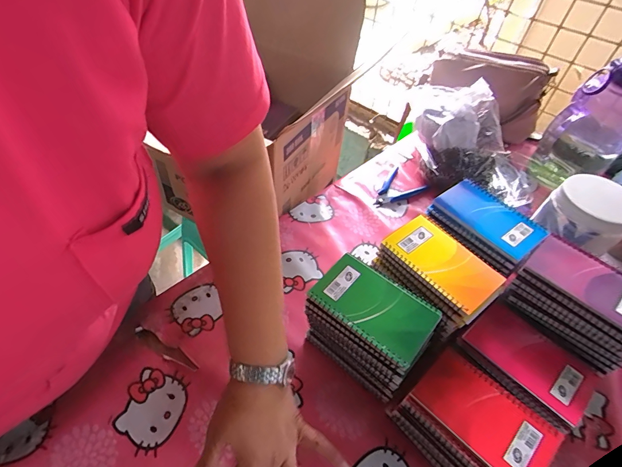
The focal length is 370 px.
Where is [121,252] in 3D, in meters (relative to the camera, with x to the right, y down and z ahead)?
(-0.119, 0.012, 0.222)

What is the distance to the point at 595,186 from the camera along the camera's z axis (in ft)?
1.778

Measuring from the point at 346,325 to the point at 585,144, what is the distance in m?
0.656

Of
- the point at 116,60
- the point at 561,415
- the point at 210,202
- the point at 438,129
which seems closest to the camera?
the point at 116,60

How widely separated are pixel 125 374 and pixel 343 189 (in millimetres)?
488

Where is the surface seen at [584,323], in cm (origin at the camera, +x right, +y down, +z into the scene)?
(31.1, 10.3, 44.0)

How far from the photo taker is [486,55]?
2.698ft

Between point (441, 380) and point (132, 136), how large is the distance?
39.7 cm

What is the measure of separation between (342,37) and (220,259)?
515mm

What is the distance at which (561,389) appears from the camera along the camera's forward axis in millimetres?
425

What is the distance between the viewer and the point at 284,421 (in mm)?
368

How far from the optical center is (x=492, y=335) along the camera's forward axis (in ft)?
1.537

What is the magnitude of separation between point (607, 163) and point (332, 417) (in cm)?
76.9

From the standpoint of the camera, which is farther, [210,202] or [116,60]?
[210,202]

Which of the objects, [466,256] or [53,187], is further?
[466,256]

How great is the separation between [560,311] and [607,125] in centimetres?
45.7

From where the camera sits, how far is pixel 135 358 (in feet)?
1.506

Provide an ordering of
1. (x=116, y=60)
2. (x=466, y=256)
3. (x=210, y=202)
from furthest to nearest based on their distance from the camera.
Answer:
(x=466, y=256) → (x=210, y=202) → (x=116, y=60)

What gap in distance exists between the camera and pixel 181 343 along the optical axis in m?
0.484

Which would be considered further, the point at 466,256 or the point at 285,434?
the point at 466,256

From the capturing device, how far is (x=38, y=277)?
0.605 ft

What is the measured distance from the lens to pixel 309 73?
76.3cm

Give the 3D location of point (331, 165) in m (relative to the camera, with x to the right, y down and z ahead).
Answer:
(0.042, -0.145, 0.786)
